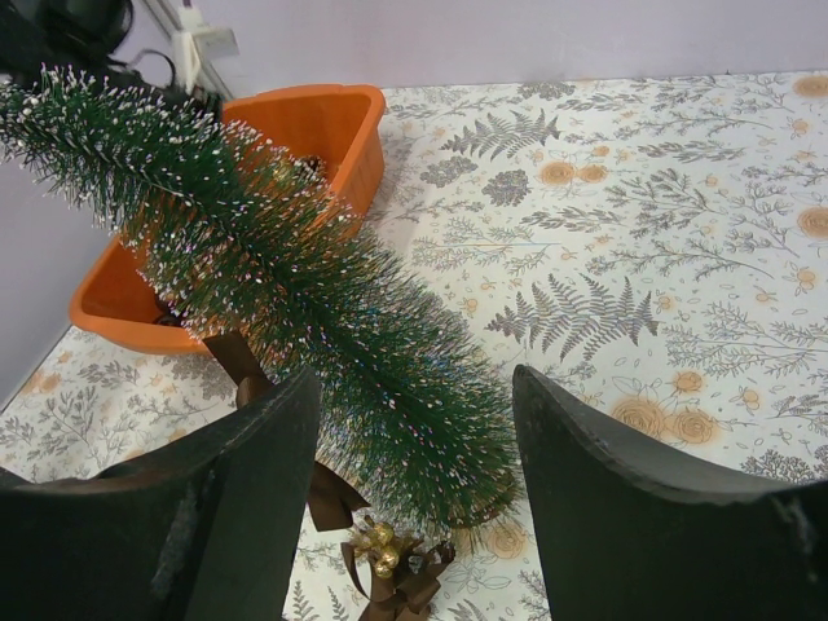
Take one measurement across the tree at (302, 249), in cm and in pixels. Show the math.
True span ≈ 7.9 cm
Opposite edges: (224, 330), (345, 206)
Apparent span = √((345 - 224)² + (330 - 206)²) = 173 px
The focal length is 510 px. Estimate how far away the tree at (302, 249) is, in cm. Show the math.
Depth = focal length · true span / apparent span = 510 · 7.9 / 173 = 23.3 cm
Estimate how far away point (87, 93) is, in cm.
18.9
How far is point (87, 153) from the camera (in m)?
0.19
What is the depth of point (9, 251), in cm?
69.5
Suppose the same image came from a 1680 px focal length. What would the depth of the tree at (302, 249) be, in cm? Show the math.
Depth = focal length · true span / apparent span = 1680 · 7.9 / 173 = 76.7 cm
